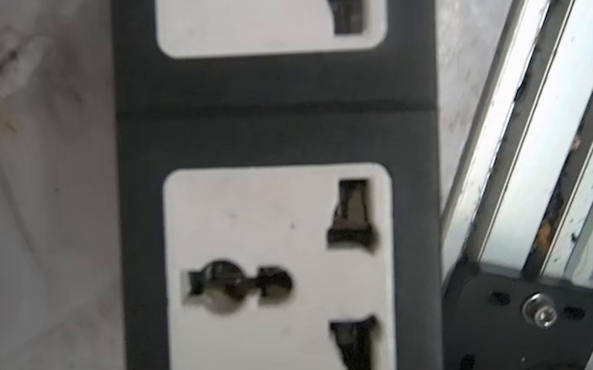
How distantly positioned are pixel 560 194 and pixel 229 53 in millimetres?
182

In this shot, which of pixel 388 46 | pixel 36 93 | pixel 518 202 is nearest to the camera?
pixel 388 46

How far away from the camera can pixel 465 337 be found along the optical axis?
21.0 centimetres

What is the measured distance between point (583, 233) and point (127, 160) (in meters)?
0.202

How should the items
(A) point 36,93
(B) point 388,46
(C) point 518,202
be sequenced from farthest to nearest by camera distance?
(C) point 518,202
(A) point 36,93
(B) point 388,46

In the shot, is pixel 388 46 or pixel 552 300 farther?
pixel 552 300

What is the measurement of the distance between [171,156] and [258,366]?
0.030 metres

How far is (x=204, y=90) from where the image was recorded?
0.066 metres

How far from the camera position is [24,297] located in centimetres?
20.1

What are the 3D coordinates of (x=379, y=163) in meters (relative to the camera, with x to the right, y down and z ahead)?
(0.011, -0.003, 0.067)

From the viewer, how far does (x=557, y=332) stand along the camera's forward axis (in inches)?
8.32

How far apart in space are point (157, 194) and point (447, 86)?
0.480ft

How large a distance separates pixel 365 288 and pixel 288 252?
0.012 meters

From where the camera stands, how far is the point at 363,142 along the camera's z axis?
6.7cm

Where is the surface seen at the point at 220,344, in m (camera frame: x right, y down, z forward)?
(-0.011, 0.021, 0.068)

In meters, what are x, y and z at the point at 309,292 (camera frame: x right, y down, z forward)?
(0.002, 0.014, 0.068)

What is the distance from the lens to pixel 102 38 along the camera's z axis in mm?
172

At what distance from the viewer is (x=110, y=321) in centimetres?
20.7

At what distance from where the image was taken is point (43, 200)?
189 mm

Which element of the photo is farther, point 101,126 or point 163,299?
point 101,126

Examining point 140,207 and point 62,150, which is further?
point 62,150

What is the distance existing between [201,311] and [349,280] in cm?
2.1

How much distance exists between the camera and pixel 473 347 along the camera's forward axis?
21.2 centimetres
